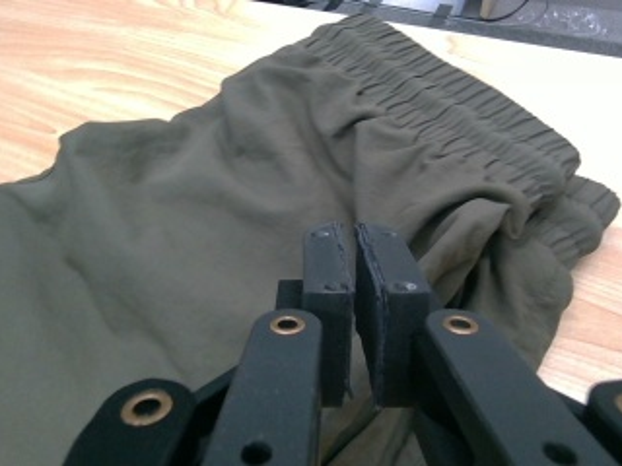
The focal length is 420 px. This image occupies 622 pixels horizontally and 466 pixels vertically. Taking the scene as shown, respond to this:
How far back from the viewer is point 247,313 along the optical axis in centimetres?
19.2

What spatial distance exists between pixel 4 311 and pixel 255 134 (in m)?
0.160

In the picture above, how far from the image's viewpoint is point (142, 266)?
21.0cm

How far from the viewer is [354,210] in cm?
21.5

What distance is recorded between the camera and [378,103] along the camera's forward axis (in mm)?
248

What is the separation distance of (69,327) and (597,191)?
26.2cm

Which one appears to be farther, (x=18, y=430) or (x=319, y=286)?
(x=18, y=430)

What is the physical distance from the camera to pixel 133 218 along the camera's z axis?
231 millimetres

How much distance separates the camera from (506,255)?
0.596ft

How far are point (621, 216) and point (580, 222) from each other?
30 millimetres

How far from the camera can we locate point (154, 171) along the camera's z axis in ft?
0.835

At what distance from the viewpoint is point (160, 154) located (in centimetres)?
26.1

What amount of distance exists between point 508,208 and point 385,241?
10.8 centimetres

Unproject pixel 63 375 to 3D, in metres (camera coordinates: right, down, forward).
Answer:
(-0.114, 0.066, 0.194)

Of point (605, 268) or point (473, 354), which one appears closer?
point (473, 354)

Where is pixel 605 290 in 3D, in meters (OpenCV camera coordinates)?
(0.128, 0.025, 0.182)
